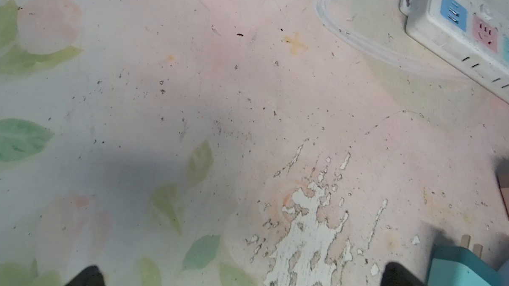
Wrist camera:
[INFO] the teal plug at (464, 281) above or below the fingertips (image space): below
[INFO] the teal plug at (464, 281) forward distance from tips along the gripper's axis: 0.06 m
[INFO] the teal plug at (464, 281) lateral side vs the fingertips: right
